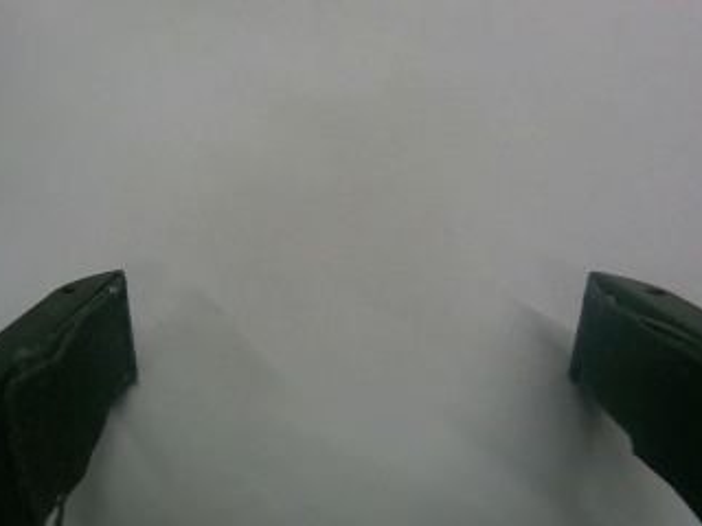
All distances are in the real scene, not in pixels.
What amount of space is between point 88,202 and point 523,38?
0.434 ft

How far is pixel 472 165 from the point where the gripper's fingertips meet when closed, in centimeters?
4.6

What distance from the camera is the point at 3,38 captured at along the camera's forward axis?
135mm

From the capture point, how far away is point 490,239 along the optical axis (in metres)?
0.115

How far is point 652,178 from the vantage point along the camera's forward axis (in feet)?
0.414

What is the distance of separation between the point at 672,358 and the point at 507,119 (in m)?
0.083

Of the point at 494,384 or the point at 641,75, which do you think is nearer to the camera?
the point at 494,384

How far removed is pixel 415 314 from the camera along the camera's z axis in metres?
0.105

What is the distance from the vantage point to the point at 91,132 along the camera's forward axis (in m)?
0.121

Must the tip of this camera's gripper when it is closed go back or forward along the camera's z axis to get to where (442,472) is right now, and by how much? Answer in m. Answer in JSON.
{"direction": "back", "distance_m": 0.021}

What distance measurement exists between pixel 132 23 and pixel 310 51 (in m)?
0.056

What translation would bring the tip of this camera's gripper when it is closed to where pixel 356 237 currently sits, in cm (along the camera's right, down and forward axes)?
(0.2, -1.2, 0.0)

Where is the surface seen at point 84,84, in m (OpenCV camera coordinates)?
(-0.076, -0.051, 0.128)

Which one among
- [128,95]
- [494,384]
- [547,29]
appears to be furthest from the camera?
[547,29]

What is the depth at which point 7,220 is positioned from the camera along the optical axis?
10.8 centimetres

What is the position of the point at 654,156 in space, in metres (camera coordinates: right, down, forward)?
(0.078, -0.028, 0.130)

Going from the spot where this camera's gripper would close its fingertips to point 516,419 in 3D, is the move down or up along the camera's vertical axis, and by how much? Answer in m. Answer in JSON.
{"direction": "down", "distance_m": 0.025}

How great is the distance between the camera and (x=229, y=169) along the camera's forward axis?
0.390 ft

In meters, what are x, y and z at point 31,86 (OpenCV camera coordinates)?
(-0.091, -0.050, 0.128)

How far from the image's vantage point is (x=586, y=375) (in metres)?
0.090

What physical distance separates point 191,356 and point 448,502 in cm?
5.7

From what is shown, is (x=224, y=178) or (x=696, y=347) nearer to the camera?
(x=696, y=347)

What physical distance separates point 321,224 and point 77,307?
60 mm

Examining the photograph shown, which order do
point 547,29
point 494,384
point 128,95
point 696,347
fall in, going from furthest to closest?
point 547,29 → point 128,95 → point 494,384 → point 696,347

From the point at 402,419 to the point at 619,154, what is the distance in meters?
0.090

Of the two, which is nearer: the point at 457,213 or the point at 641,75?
the point at 457,213

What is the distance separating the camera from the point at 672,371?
6.7 centimetres
